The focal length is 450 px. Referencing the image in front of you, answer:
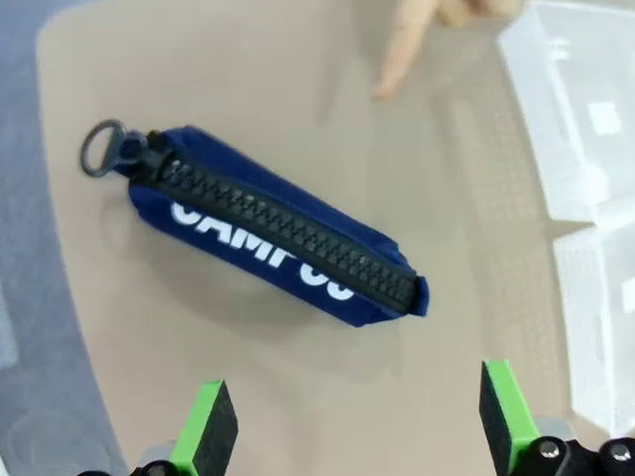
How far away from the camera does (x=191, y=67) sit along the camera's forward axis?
344 millimetres

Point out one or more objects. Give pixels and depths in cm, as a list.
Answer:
- pouch (271, 229): 25.8 cm

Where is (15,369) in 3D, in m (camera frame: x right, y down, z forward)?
(-0.864, 0.369, 1.055)

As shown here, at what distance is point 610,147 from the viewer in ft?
1.46

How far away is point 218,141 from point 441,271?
21.6cm

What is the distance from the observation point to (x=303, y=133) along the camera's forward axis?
14.30 inches

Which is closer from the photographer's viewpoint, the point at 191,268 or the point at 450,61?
the point at 191,268

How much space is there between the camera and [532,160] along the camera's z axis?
0.42 m

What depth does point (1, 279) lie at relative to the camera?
1.07 meters

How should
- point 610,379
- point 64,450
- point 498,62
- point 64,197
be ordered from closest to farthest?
point 64,197, point 610,379, point 498,62, point 64,450

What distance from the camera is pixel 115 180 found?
1.073ft

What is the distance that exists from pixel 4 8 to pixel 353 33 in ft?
4.71

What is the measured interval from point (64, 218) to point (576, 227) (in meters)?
0.48

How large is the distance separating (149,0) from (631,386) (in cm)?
63.9

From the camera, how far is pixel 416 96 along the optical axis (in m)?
0.39

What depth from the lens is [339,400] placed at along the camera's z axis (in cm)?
36.1

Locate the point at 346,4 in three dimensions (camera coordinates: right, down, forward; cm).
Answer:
(2.7, -21.5, 37.8)

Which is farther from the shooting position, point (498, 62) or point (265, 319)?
point (498, 62)
